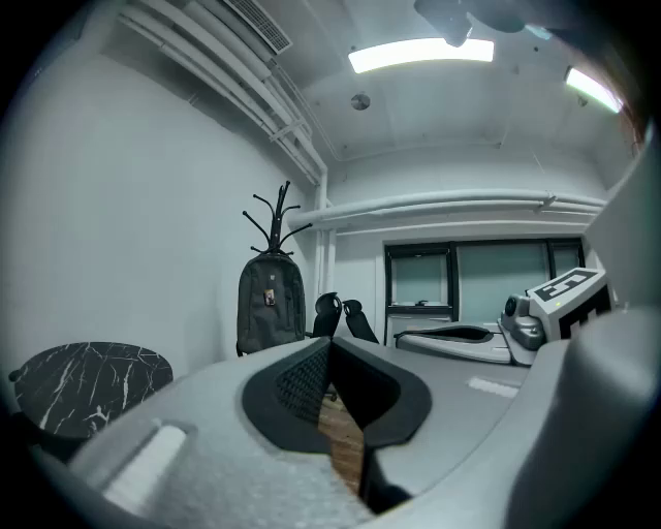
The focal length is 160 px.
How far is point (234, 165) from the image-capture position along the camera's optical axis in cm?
123.9

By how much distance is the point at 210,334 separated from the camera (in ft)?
3.326

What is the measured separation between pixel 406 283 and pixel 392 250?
508 millimetres

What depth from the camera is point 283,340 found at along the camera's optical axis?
652 mm

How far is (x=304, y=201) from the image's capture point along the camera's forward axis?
233.2 cm

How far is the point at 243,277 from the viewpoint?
0.614 m

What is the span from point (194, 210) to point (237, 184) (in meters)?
0.511

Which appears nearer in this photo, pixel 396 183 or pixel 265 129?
pixel 265 129

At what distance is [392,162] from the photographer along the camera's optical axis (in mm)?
1893

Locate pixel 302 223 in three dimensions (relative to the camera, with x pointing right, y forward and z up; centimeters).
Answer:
(-37.2, 199.8, 51.7)

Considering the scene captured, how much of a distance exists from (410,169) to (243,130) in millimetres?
2086

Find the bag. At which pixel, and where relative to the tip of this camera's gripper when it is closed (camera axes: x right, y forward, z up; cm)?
(270, 305), offset (-28.2, 56.0, -14.0)

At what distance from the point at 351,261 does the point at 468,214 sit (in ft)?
5.515

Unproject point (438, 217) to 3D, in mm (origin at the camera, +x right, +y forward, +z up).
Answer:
(1381, 1720, 582)

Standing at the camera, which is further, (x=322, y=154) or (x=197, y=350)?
(x=322, y=154)

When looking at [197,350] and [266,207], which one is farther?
[266,207]

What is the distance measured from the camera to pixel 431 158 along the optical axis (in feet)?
5.492

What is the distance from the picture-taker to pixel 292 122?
3.986 ft
